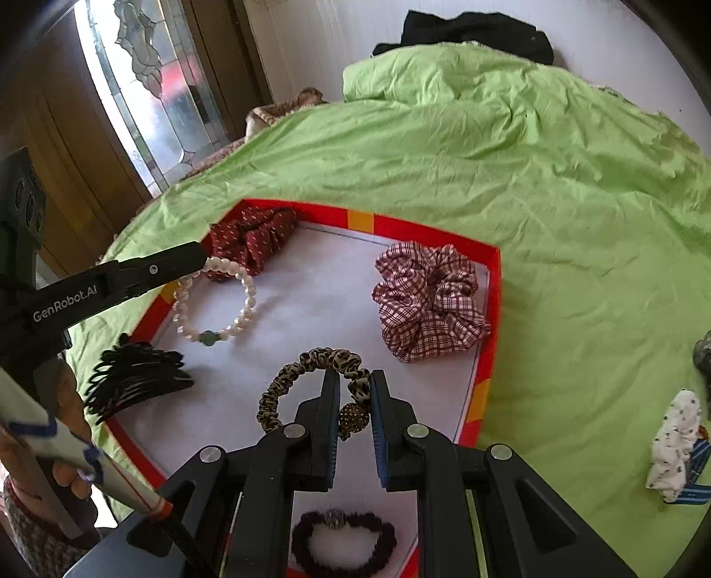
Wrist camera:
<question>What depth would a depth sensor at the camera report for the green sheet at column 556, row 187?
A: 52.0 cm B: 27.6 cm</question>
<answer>B</answer>
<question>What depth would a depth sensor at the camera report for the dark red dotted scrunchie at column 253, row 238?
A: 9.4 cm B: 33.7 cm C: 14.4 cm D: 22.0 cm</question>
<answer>D</answer>
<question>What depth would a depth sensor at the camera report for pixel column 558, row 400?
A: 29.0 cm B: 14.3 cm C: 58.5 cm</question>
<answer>B</answer>
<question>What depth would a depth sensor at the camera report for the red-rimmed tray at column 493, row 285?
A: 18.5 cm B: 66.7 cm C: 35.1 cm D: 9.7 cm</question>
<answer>A</answer>
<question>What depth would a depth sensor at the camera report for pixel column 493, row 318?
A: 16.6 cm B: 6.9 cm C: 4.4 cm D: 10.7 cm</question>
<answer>A</answer>
